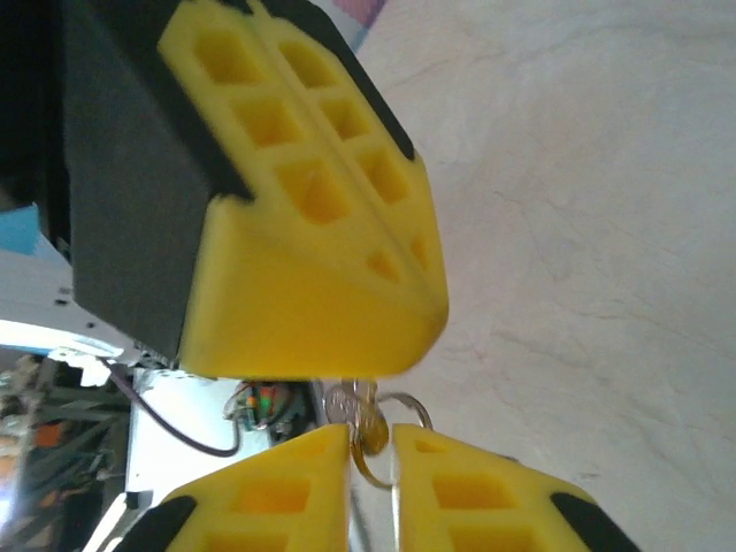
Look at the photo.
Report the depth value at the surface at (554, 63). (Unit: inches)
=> That's 11.9 inches.
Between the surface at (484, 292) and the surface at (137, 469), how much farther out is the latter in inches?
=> 19.8 inches, approximately.
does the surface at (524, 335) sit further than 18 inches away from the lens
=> no
